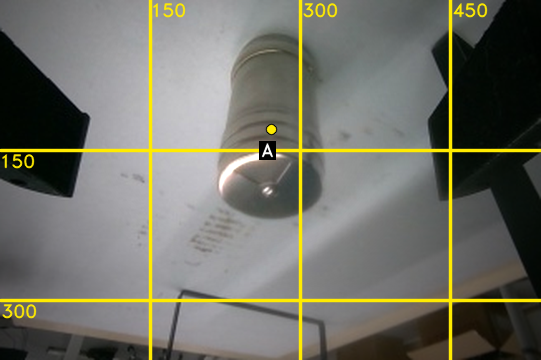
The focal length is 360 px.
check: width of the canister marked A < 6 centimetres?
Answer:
yes
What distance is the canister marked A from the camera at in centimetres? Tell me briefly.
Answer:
The canister marked A appears at a camera distance of 12.8 centimetres.
